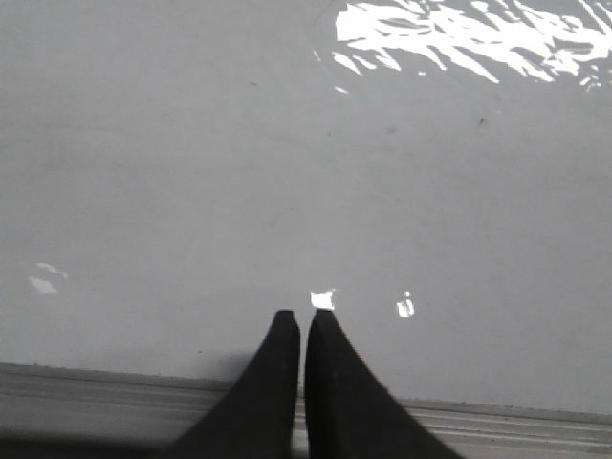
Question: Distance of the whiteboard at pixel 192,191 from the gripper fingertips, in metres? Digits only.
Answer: 0.069

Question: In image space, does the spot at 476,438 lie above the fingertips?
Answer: no

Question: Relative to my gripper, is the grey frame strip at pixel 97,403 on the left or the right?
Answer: left

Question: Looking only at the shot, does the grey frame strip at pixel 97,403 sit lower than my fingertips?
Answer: yes

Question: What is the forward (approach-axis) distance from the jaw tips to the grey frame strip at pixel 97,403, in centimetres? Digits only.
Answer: 2.3

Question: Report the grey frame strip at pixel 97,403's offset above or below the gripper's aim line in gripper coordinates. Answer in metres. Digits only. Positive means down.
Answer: 0.038

